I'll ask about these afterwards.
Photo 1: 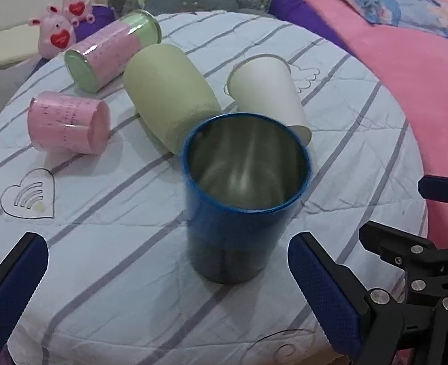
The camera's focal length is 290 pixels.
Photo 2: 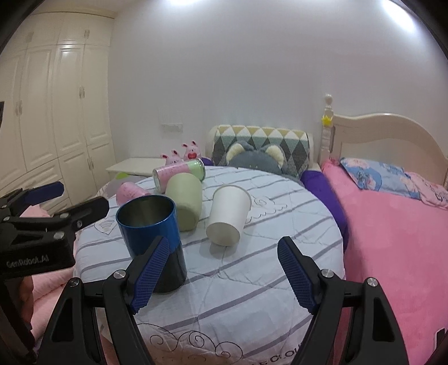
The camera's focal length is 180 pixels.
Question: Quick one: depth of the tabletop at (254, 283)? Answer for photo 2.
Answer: Approximately 7.6 inches.

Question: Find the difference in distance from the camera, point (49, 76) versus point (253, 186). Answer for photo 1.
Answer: My estimate is 7.2 inches.

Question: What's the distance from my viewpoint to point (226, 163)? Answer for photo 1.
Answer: Somewhere near 6.8 inches.

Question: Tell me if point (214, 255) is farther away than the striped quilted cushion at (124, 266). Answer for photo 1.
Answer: no

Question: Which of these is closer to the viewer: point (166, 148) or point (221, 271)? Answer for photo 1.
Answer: Should be point (221, 271).

